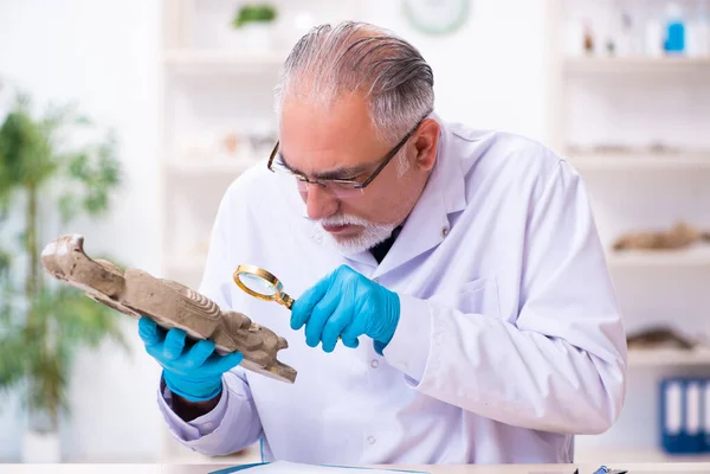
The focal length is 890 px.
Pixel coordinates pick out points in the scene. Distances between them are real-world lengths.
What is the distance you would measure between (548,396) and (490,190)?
38 centimetres

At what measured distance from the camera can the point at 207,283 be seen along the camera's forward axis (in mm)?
1617

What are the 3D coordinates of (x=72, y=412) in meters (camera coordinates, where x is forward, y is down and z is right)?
(3.71, 0.73, -1.17)

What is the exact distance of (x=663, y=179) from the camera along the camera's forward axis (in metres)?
3.51

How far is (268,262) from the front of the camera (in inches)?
63.2

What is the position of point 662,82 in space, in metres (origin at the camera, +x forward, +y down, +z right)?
(3.52, -0.61, 1.21)

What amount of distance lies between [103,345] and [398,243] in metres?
2.50

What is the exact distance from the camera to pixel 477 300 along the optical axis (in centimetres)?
151

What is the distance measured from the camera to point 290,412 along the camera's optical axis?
5.01ft

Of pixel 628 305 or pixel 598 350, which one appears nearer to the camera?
pixel 598 350

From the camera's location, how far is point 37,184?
11.2 feet

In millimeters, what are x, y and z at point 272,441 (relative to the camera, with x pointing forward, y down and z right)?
(1552, 354, -143)

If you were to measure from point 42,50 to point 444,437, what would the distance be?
2881 millimetres

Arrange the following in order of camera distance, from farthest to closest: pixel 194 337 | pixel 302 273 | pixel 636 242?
pixel 636 242
pixel 302 273
pixel 194 337

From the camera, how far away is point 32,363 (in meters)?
3.42

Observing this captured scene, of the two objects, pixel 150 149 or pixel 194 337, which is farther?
pixel 150 149

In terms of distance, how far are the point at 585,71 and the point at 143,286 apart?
274 cm

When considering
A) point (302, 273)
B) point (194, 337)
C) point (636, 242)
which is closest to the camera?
point (194, 337)

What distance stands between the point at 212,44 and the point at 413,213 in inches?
87.5

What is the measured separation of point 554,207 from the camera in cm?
151

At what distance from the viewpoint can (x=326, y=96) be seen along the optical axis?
1.34 meters

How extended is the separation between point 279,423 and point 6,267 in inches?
89.2

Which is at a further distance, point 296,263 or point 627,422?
point 627,422
